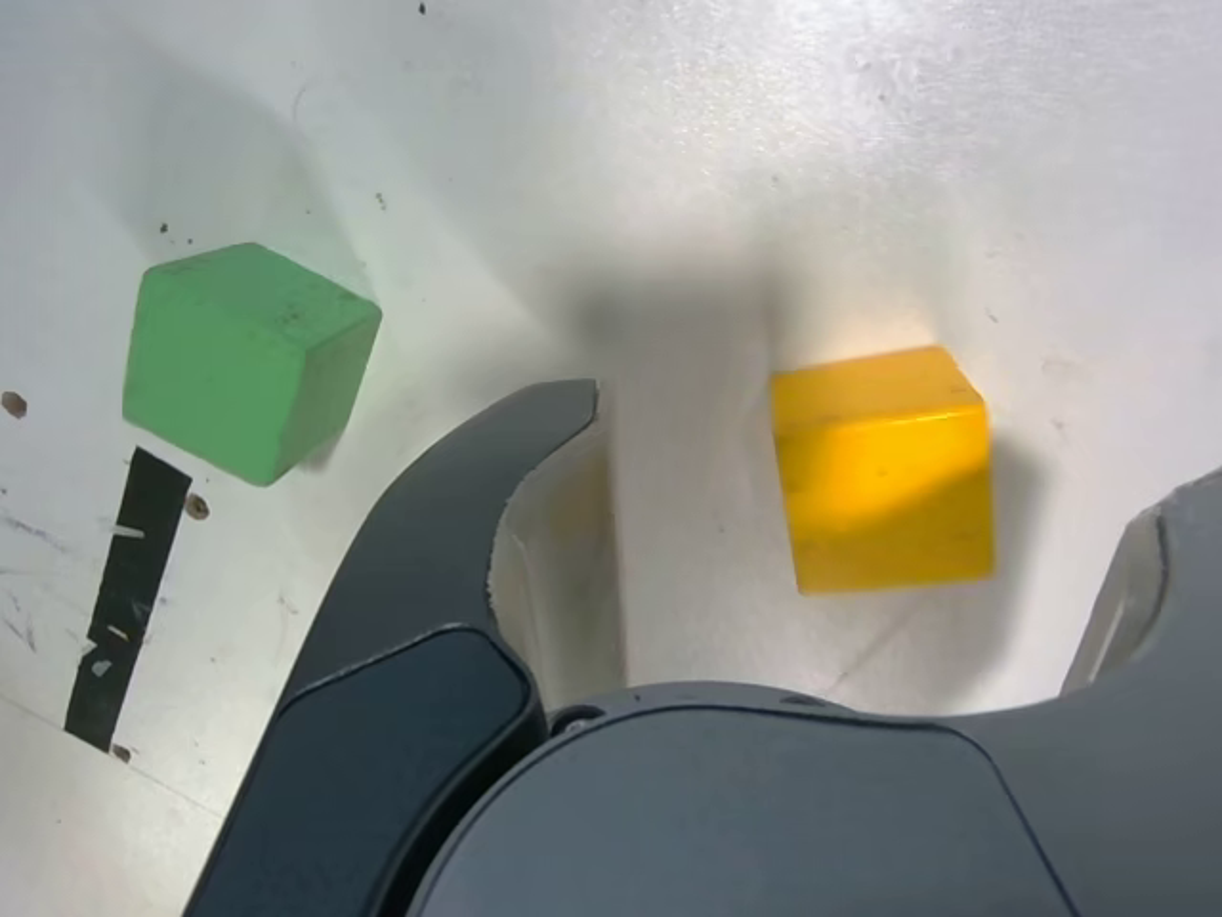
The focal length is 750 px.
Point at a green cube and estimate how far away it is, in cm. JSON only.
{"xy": [247, 358], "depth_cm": 16.5}
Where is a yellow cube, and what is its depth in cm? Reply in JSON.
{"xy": [879, 469], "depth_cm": 14.9}
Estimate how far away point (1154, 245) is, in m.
0.159
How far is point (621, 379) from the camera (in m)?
0.195
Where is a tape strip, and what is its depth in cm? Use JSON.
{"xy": [125, 598], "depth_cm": 26.1}
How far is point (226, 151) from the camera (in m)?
0.188
